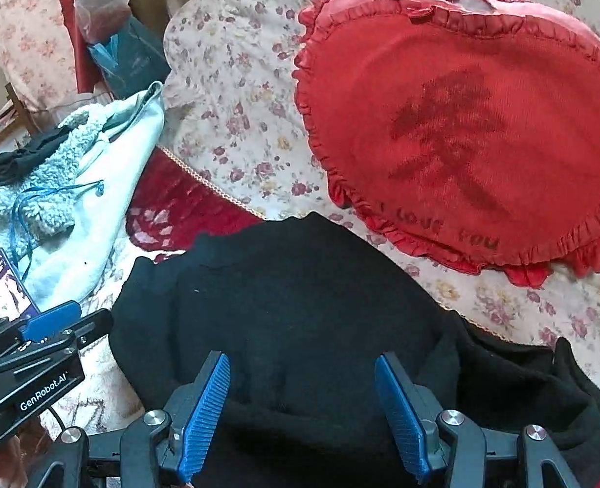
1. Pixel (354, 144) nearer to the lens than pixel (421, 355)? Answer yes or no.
No
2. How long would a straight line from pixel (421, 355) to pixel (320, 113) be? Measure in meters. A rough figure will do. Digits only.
0.26
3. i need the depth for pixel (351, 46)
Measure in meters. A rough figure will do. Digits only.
0.25
